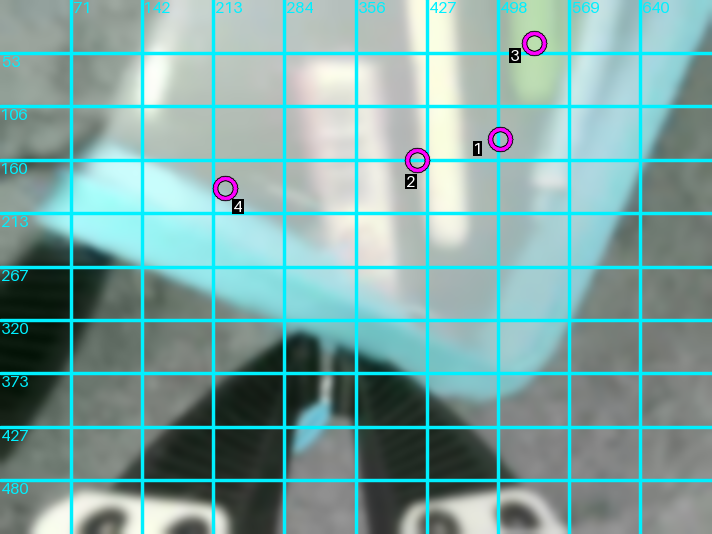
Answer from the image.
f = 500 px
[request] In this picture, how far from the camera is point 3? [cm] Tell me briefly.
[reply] The scene depth at point 3 is 17.3cm.
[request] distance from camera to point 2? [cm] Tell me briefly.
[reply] The z-distance from the camera to point 2 is 18.1cm.
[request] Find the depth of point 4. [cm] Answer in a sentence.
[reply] The distance between the camera and point 4 comes out to 17.7cm.
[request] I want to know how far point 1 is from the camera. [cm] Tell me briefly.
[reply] The picture puts point 1 at a depth of 18.1cm.
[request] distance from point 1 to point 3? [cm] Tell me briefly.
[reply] A string stretched from point 1 to point 3 would measure 3.3cm.
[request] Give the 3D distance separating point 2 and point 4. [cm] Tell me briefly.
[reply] As the crow flies, point 2 to point 4 is 6.9cm.
